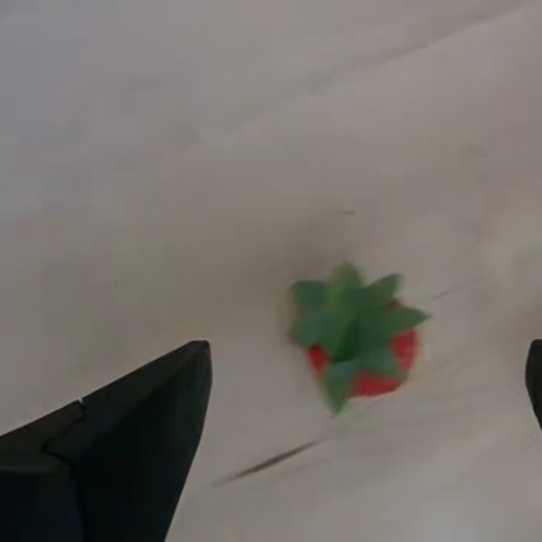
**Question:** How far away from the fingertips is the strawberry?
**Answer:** 0.034 meters

